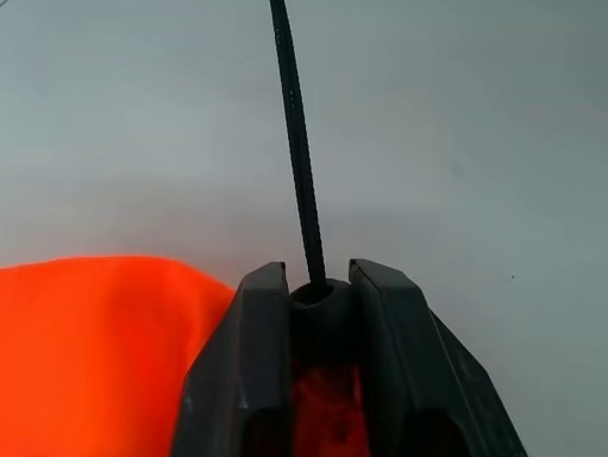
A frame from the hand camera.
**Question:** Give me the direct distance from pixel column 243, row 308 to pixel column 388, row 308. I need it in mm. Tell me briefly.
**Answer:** Close to 22 millimeters.

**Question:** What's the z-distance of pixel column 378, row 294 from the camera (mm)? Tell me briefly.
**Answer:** Looks like 76 millimeters.

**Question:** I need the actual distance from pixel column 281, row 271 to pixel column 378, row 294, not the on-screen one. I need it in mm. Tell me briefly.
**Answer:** Roughly 18 millimeters in a straight line.

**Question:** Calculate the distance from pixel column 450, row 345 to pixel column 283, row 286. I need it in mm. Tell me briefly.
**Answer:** approx 27 millimeters

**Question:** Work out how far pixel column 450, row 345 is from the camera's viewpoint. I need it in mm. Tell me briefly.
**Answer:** Roughly 67 millimeters from the viewpoint.

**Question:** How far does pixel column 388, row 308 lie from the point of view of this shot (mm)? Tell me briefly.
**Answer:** It's about 72 millimeters away.

